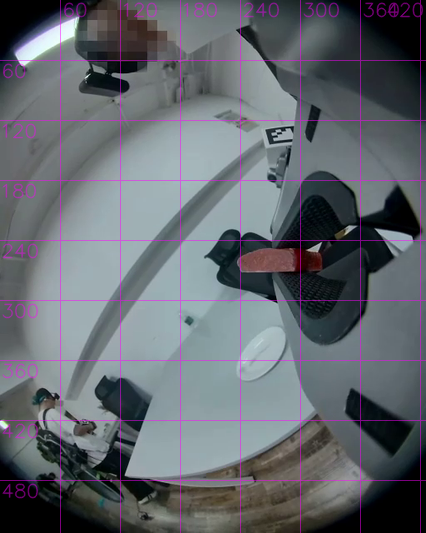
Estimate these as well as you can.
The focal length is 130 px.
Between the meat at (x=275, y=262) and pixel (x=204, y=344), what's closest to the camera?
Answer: The meat at (x=275, y=262)
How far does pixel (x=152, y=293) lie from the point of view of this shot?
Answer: 1011 mm
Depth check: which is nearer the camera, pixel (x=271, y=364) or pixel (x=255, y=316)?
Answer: Pixel (x=271, y=364)
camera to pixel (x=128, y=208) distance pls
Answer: 897 mm
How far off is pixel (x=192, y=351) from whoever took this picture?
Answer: 671 mm
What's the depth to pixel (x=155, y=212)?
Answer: 916 mm
